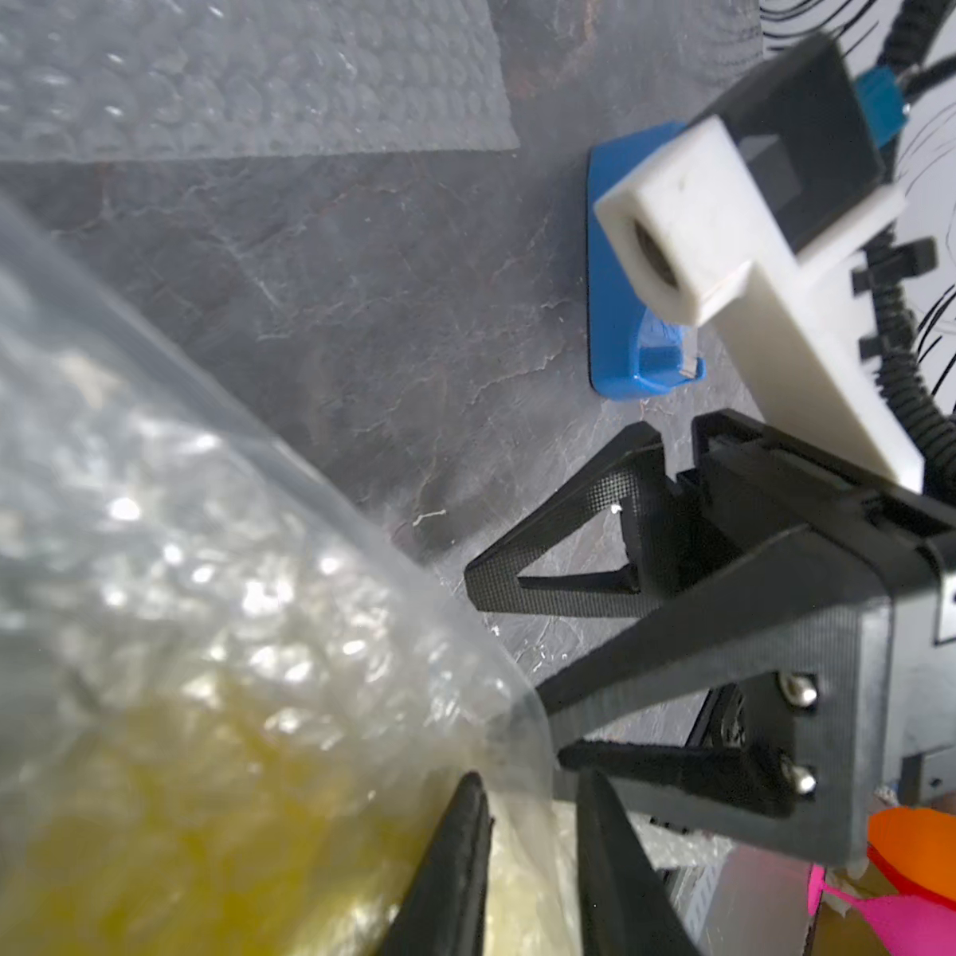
how far is the bubble wrap near [81, 81] away from the gripper tips
[cm]
Something like 16.3 centimeters.
